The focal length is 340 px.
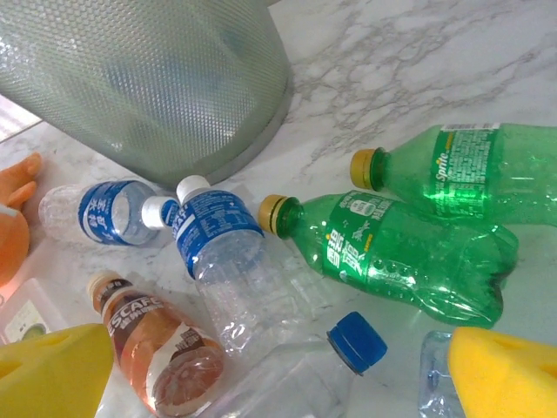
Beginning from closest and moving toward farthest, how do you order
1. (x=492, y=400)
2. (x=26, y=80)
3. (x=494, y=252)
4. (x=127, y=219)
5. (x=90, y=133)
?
(x=492, y=400)
(x=494, y=252)
(x=26, y=80)
(x=90, y=133)
(x=127, y=219)

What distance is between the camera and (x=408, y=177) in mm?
221

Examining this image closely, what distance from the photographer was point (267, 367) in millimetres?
204

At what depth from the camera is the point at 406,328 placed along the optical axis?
22.0cm

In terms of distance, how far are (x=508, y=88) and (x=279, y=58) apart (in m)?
0.196

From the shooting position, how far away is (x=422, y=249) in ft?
0.596

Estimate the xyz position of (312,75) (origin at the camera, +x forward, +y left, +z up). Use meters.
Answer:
(0.357, -0.036, 0.143)

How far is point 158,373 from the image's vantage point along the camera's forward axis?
0.206 meters

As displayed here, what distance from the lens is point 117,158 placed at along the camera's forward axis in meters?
0.313

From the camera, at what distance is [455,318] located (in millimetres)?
177

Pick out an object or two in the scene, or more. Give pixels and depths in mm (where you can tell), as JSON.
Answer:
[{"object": "small clear bottle", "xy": [105, 213]}, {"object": "white-cap bottle", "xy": [222, 252], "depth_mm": 232}, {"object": "amber-brown bottle", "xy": [161, 353], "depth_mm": 213}, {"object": "clear blue-cap bottle", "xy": [348, 344]}]

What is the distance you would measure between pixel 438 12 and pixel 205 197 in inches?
11.06

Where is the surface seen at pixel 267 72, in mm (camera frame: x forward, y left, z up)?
(307, 10, 125)

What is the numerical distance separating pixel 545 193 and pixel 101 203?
0.326m

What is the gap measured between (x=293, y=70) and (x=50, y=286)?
32.5cm

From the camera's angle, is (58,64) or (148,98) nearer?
(58,64)

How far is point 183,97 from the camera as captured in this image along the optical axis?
10.12 inches

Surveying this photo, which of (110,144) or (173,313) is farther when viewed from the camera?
(110,144)
